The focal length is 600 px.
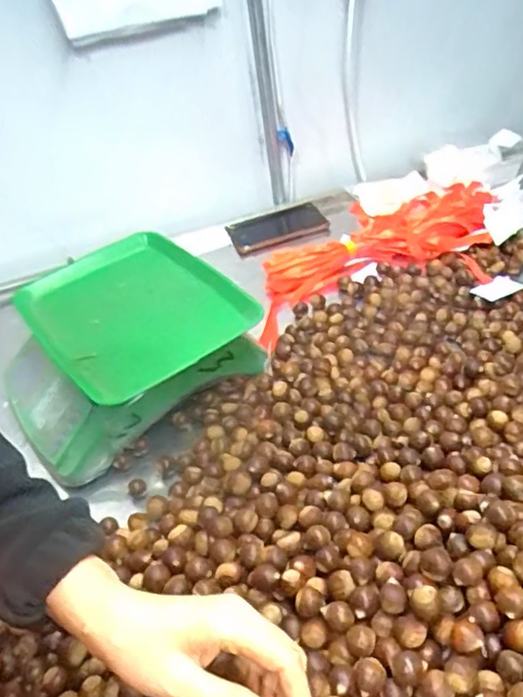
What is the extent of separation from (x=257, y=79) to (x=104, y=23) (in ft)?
0.720

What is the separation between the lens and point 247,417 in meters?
0.693

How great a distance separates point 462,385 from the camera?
0.686 metres

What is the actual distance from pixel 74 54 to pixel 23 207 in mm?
227

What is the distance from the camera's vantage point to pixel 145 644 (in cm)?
36.1

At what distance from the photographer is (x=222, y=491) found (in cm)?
59.8

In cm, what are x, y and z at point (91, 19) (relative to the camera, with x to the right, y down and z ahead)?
(-22.1, -42.7, 79.6)

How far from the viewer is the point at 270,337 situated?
0.784 meters

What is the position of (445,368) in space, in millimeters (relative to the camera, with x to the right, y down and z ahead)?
(220, 24, 707)

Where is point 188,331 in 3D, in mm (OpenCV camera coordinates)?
(-84, -19, 696)

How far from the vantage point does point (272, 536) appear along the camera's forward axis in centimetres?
54.4

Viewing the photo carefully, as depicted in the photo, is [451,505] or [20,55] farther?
[20,55]

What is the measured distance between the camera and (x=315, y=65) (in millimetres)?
866

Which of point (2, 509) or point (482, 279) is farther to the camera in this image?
point (482, 279)

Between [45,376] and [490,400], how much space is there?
0.509 meters

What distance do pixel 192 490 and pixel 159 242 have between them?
1.170ft

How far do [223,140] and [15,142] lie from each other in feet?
0.991

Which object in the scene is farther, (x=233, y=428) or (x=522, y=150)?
(x=522, y=150)

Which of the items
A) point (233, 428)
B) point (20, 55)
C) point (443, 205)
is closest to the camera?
point (233, 428)

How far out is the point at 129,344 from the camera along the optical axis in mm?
703

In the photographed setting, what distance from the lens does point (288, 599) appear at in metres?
0.493

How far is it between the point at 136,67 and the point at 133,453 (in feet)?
1.770

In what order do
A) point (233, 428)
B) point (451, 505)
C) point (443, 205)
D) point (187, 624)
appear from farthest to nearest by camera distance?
point (443, 205) → point (233, 428) → point (451, 505) → point (187, 624)
